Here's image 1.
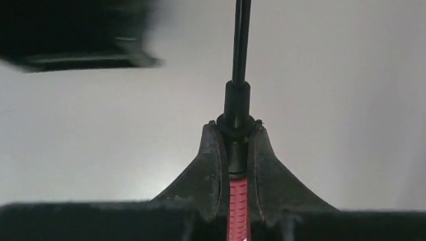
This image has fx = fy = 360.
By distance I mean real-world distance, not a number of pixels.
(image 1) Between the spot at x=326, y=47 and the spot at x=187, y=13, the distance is 0.13 m.
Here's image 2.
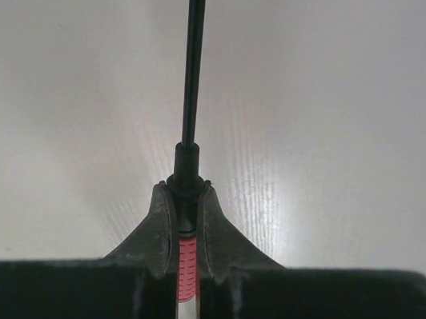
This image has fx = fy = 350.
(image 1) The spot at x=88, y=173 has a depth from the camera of 0.42 m.
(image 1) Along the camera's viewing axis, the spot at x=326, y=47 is 0.31 m out.
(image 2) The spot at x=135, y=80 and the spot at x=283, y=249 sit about 0.23 m from each other.
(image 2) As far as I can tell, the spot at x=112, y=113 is 0.23 m from the camera.
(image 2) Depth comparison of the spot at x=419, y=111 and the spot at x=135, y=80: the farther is the spot at x=419, y=111.
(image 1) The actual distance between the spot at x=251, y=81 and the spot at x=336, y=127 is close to 0.10 m.
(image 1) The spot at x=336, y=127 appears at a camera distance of 0.35 m.
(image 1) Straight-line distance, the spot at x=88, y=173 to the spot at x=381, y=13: 0.35 m.
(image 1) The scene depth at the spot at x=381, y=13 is 0.29 m.
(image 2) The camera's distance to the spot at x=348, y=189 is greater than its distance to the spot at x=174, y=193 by 0.18 m.
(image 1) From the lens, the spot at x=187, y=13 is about 0.31 m away.
